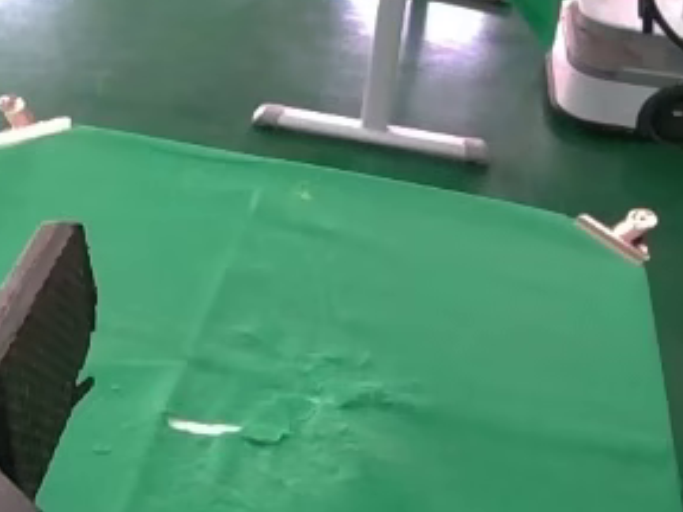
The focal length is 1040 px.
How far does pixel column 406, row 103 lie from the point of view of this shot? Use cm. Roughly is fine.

256 centimeters

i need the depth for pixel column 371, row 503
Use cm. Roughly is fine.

65 centimeters

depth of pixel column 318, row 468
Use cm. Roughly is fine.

67 centimeters

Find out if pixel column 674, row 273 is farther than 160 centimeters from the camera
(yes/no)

yes

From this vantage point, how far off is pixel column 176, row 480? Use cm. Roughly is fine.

65 centimeters

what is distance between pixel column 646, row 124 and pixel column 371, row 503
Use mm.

1982 millimeters

